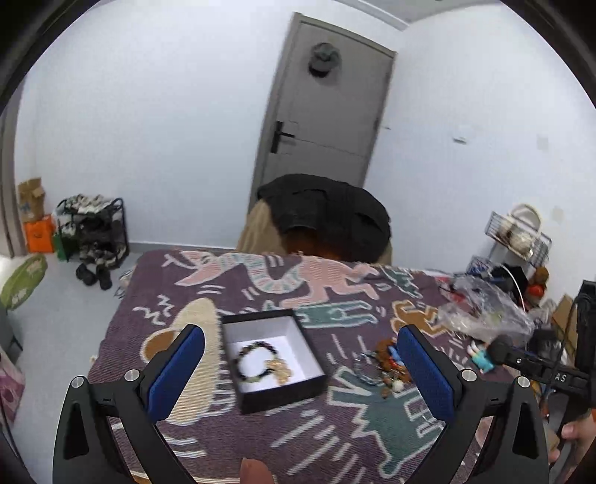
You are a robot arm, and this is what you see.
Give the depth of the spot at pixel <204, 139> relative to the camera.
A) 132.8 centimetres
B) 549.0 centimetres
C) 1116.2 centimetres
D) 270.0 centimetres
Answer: A
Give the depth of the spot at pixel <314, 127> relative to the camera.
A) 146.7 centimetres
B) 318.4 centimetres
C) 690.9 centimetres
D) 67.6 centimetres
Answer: A
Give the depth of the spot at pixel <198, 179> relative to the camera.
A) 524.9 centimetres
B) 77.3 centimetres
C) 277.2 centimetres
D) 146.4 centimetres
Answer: D
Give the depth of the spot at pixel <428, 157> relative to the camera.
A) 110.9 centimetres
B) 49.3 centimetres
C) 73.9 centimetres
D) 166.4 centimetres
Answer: A
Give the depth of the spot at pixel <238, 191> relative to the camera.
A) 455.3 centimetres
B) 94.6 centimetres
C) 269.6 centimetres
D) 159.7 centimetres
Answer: D
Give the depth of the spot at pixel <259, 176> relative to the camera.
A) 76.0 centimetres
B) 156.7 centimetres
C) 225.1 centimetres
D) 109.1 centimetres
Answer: B
